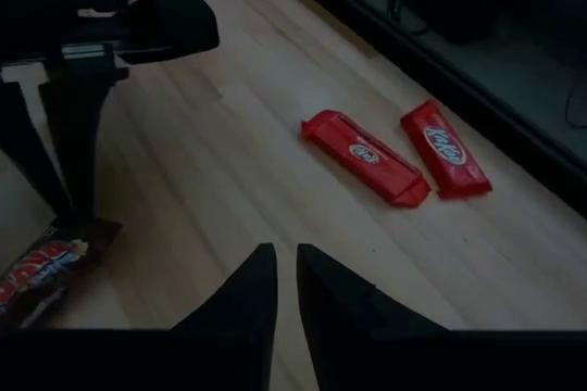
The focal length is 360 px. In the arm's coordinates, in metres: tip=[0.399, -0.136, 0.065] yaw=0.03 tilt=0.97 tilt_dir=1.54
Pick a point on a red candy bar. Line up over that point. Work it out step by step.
Red candy bar: at (364, 155)
Spot straight below the gripper: (263, 324)
Error right in the picture ≈ 0.065 m
Error up in the picture ≈ 0.105 m
Picture right, in the arm's axes = (cos(yaw), sin(yaw)) = (cos(0.03), sin(0.03)) = (1.000, 0.030)
Picture up, in the arm's axes = (-sin(yaw), cos(yaw)) = (-0.030, 1.000)
Move = error right × picture right + error up × picture up = 0.065 × (1.000, 0.030) + 0.105 × (-0.030, 1.000) = (0.062, 0.107) m
Target = tip + move = (0.399, -0.136) + (0.062, 0.107) = (0.461, -0.029) m
Length of the move = √(0.062² + 0.107²) = 0.124 m
Lined up already (within 0.02 m)? 0.124 ≥ 0.02, so no
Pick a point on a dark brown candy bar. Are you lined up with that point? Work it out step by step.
Dark brown candy bar: at (62, 255)
Spot straight below the gripper: (263, 324)
Error right in the picture ≈ -0.094 m
Error up in the picture ≈ 0.023 m
Picture right, in the arm's axes = (cos(yaw), sin(yaw)) = (cos(0.03), sin(0.03)) = (1.000, 0.030)
Picture up, in the arm's axes = (-sin(yaw), cos(yaw)) = (-0.030, 1.000)
Move = error right × picture right + error up × picture up = -0.094 × (1.000, 0.030) + 0.023 × (-0.030, 1.000) = (-0.095, 0.020) m
Target = tip + move = (0.399, -0.136) + (-0.095, 0.020) = (0.304, -0.116) m
Length of the move = √((-0.095)² + 0.020²) = 0.097 m
Lined up (within 0.02 m)? 0.097 ≥ 0.02, so no
